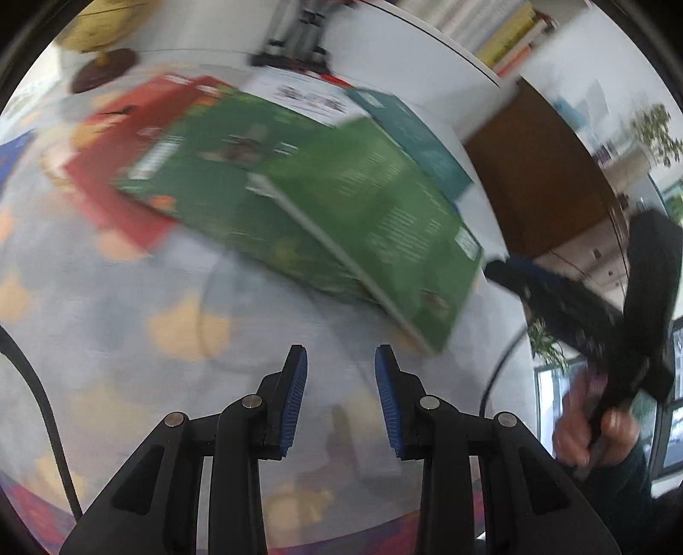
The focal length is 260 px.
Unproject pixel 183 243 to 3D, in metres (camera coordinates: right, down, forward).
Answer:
(-0.119, -0.032, 0.175)

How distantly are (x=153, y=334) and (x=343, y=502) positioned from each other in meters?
0.19

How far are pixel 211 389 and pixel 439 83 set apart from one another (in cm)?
64.7

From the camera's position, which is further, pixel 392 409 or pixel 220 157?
pixel 220 157

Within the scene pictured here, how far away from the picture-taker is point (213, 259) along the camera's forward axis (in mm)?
182

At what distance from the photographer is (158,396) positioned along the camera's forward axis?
0.13 metres

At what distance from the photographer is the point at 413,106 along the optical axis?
46.6 cm

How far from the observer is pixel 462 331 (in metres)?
0.26

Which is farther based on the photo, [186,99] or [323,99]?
[323,99]

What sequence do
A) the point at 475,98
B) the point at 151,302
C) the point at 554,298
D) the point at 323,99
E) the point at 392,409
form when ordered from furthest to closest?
the point at 475,98 > the point at 323,99 > the point at 151,302 > the point at 554,298 > the point at 392,409

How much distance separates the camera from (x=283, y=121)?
221 mm

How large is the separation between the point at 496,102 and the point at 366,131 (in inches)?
19.03

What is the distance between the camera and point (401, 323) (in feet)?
0.70

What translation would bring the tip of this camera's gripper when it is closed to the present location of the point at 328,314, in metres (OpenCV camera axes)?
(-0.008, -0.011, 0.075)

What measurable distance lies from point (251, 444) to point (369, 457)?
15.2 centimetres

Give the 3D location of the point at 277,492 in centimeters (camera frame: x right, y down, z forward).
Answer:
(-4.3, 14.6, 13.8)

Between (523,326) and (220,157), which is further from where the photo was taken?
(523,326)

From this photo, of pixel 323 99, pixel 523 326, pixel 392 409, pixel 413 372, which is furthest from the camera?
pixel 523 326

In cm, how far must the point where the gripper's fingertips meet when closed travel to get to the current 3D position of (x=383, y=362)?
3.3

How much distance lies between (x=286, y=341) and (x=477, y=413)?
0.726ft

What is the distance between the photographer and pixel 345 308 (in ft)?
0.70

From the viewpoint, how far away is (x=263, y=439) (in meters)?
0.06

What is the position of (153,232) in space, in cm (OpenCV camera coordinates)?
(-13.9, -3.9, 15.9)

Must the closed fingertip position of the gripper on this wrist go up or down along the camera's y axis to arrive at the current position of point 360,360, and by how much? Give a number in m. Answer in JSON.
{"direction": "down", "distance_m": 0.026}

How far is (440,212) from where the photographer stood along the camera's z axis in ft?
0.87

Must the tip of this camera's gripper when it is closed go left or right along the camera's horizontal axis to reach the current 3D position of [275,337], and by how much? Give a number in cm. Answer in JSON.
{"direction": "left", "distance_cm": 4.5}

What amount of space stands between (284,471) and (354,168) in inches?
10.29
